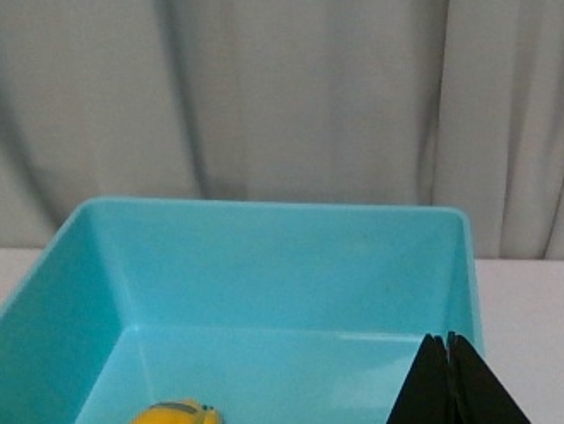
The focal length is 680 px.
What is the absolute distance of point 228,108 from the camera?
0.48 meters

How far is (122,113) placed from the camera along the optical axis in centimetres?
47.8

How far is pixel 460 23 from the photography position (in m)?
0.40

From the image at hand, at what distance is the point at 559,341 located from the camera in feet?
1.49

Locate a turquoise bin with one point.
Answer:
[270,240]

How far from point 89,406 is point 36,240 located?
186 millimetres

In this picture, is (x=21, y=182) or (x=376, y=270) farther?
(x=21, y=182)

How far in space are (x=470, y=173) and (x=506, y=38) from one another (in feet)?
0.35

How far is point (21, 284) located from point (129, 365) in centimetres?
11.0

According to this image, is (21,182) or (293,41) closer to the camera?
(293,41)

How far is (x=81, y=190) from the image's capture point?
21.72 inches

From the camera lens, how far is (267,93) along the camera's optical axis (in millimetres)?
456

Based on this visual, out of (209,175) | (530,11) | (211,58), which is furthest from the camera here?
(209,175)

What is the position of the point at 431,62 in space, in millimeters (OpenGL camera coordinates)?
(98, 98, -439)

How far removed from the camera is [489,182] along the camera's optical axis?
47.5 cm

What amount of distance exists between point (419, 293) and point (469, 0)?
18.6 cm

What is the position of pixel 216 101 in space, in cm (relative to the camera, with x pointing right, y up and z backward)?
(-4.5, 7.7, -48.4)

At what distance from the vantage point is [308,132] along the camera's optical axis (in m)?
0.47
